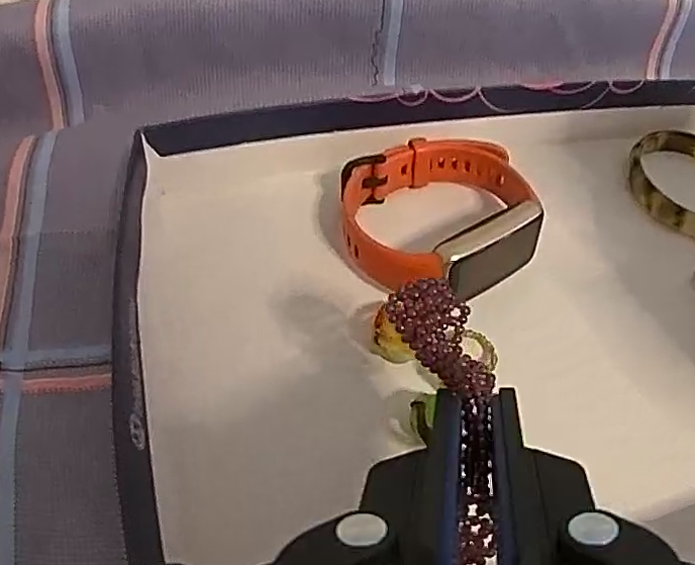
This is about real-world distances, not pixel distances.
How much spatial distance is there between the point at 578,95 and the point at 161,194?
0.169 metres

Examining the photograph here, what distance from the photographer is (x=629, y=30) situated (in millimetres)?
303

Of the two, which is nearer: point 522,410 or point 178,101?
point 522,410

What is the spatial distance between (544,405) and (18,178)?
21.3 centimetres

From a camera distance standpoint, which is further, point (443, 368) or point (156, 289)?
point (156, 289)

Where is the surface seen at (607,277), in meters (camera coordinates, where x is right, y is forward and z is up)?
(0.090, 0.203, 0.001)

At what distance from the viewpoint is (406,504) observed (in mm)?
89

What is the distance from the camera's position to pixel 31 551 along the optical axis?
0.469 ft

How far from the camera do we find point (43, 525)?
0.148 metres

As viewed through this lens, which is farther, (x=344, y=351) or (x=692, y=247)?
(x=692, y=247)

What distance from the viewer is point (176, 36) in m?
0.270

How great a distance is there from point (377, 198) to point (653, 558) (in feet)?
0.561

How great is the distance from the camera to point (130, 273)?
0.176 meters

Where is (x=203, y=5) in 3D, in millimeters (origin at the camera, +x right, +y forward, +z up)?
(-72, 266, 126)

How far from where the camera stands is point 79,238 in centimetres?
21.2

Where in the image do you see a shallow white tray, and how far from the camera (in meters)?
(224, 247), 0.210 meters

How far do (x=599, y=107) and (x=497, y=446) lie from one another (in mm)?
188

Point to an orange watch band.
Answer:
(436, 216)

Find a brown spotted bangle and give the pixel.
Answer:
[694,186]

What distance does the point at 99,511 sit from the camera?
0.153 metres

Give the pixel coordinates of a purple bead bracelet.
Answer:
(441, 333)
